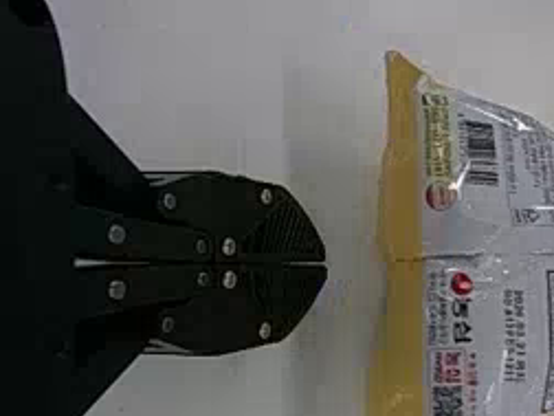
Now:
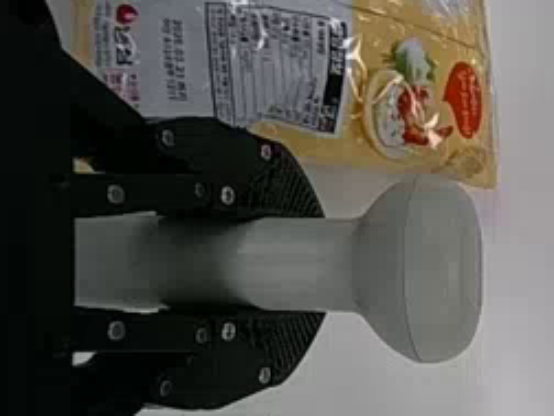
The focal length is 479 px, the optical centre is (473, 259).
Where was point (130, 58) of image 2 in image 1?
[469, 334]
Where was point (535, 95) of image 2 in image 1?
out of view
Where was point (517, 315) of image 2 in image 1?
out of view
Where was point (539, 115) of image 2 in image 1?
out of view
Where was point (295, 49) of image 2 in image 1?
out of view
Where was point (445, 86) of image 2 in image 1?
out of view
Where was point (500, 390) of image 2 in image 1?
out of view
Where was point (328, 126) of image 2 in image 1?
out of view
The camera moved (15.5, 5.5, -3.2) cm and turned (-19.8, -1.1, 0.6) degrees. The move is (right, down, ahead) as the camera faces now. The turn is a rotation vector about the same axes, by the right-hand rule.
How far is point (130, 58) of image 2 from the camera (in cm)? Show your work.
Same point in image 1: (469, 334)
Lens distortion: small
With the camera's turn undone = (469, 334) rotated by (19.8, 1.1, -0.6) degrees = (478, 167)
Shift in x = 478 − 130 = 348 px
Pixels from centre = 478 − 473 = 5 px
Depth = (focal length × move right − pixels from centre × move ahead) / shift = (479 × 15.5 − 5 × (-3.2)) / 348 = (7424.5 − (-16)) / 348 = 7440.5 / 348 = 21.4 cm
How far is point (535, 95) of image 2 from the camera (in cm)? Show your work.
Same point in image 1: out of view, so can't triangulate
Depth by eye ≈ 41.7 cm
